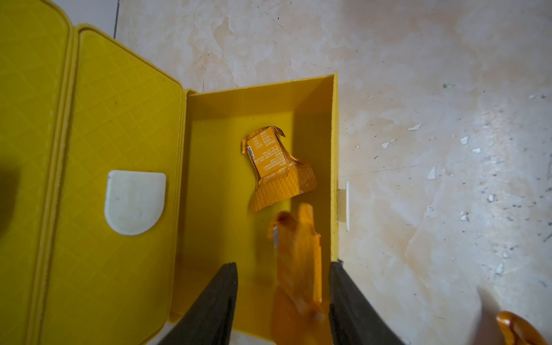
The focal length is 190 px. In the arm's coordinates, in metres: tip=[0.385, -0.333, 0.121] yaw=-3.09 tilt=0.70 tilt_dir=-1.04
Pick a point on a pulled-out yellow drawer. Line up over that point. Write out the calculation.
Pulled-out yellow drawer: pixel (263, 98)
Spot straight below the gripper: (317, 233)
Error right in the image ~ -0.041 m
Error up in the image ~ 0.123 m
Image right, in the arm's axes = (cos(yaw), sin(yaw)) = (cos(-3.09), sin(-3.09)) = (-0.999, -0.052)
Image up, in the arm's axes = (-sin(yaw), cos(yaw)) = (0.052, -0.999)
Move = error right * image right + error up * image up = -0.041 * (-0.999, -0.052) + 0.123 * (0.052, -0.999) = (0.047, -0.121) m
Goal = tip + move = (0.385, -0.333) + (0.047, -0.121) = (0.432, -0.454) m
Length of the move = sqrt(0.047**2 + (-0.121)**2) = 0.130 m
Lined up already (within 0.02 m)? 0.130 >= 0.02, so no
